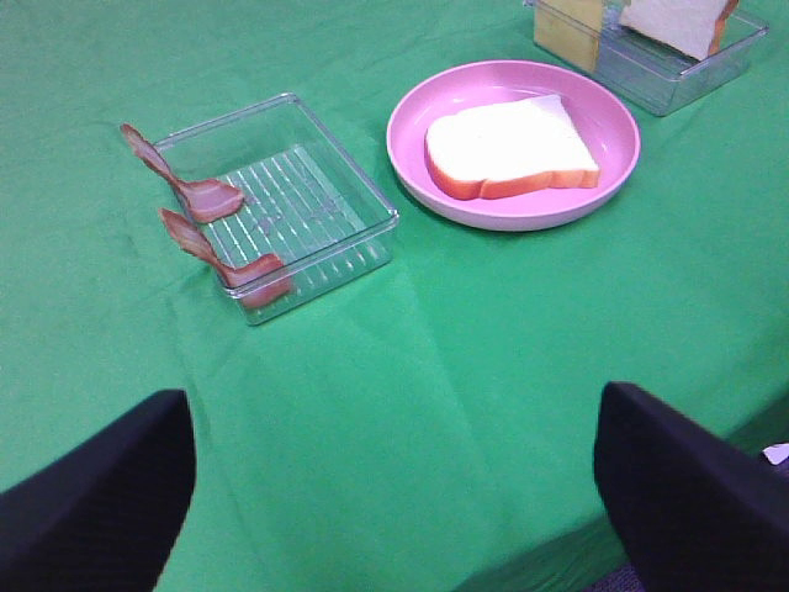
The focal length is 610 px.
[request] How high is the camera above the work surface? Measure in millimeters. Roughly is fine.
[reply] Approx. 354mm.
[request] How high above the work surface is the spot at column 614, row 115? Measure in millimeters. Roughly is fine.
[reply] Approx. 26mm.
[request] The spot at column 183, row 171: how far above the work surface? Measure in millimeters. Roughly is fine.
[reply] Approx. 18mm.
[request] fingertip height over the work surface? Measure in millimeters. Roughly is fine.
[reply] Approx. 242mm.
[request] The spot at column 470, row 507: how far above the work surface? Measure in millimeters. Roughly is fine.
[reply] Approx. 0mm.
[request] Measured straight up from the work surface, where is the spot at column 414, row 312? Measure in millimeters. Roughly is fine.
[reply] Approx. 0mm.
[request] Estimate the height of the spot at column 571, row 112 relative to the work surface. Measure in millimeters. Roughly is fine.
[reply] Approx. 15mm.
